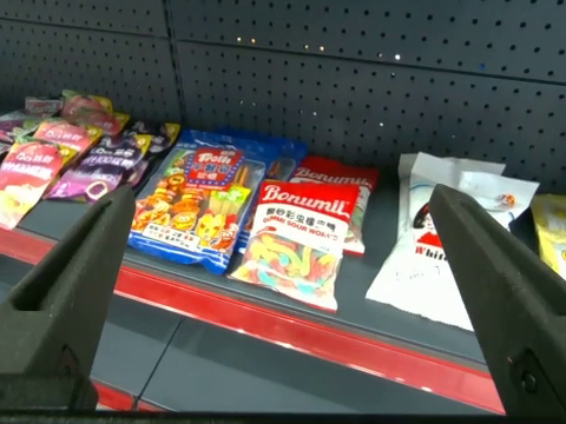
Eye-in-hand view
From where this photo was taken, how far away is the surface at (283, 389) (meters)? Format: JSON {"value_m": 0.753}
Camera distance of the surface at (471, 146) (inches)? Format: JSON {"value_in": 22.4}
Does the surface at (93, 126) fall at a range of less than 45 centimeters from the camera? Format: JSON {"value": false}
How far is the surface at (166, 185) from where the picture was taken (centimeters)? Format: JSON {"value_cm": 52.4}
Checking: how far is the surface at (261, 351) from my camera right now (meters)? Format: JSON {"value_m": 0.807}
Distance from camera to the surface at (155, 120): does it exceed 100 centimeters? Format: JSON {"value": false}
